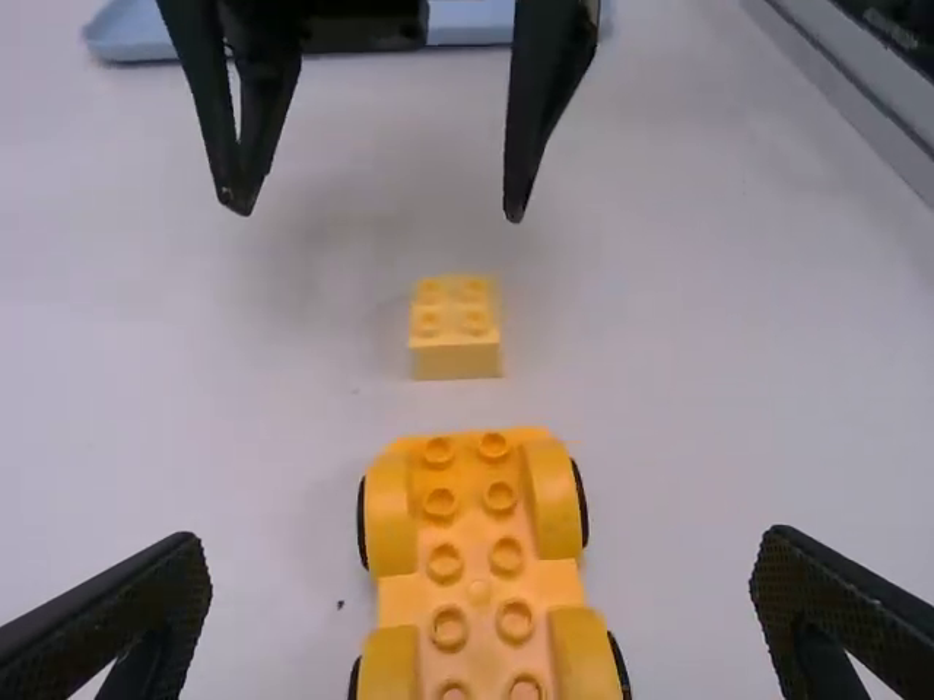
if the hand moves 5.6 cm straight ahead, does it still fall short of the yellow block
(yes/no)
yes

